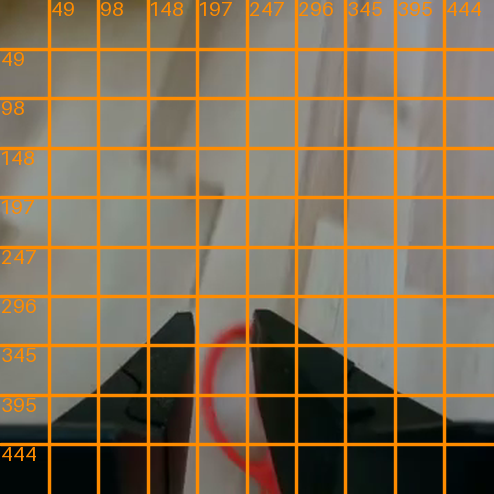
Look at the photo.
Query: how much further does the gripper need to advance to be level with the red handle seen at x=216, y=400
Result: Roughly 4.4 centimetres.
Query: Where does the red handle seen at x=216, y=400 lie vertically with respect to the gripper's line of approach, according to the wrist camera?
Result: 5.6 centimetres down.
